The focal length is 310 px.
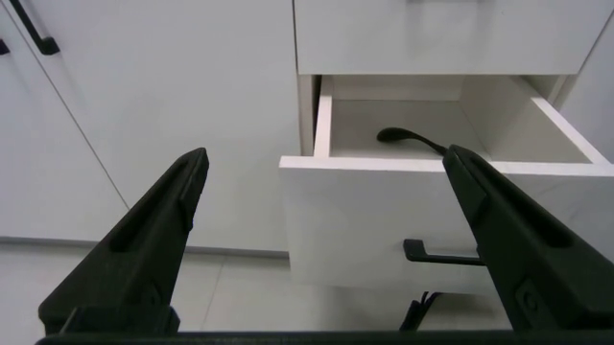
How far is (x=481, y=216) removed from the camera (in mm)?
107

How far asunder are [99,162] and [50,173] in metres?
0.124

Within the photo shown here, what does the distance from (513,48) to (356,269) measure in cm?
35.1

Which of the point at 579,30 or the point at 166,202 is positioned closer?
the point at 166,202

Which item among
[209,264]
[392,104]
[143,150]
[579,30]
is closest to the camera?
[579,30]

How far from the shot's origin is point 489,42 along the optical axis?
404mm

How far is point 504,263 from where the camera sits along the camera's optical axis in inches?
3.67

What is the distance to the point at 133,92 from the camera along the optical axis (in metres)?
0.490

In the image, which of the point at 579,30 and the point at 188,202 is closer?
the point at 188,202

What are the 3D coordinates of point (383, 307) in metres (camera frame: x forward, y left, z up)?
(0.722, -0.175, -0.296)

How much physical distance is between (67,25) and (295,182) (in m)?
0.400

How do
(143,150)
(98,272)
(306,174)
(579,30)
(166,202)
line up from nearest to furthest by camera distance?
(98,272), (166,202), (306,174), (579,30), (143,150)

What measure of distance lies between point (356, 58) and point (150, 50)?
0.946ft

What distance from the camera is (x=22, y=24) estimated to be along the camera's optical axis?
0.439 m

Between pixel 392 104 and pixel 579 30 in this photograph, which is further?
pixel 392 104

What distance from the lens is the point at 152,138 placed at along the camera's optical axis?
545 mm

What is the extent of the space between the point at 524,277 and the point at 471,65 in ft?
1.368

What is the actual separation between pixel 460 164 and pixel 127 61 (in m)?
0.493

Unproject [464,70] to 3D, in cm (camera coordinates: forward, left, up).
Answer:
(42.8, -21.5, 14.5)

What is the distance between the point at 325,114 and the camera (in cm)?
44.4

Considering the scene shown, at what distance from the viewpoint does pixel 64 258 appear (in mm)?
851

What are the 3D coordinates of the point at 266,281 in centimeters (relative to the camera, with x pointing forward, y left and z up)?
(76.9, 9.7, -25.2)

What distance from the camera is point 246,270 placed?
2.583ft
